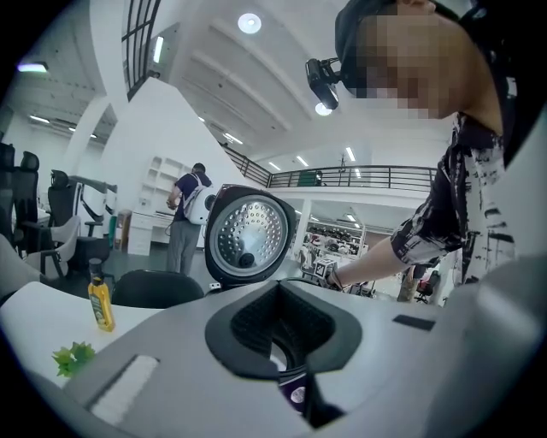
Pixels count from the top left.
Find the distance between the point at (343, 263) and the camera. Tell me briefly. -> About 2.13 m from the camera.
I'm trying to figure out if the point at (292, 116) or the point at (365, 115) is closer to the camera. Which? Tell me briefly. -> The point at (365, 115), it seems.
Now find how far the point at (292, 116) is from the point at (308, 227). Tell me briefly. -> Estimated: 5.18 m.
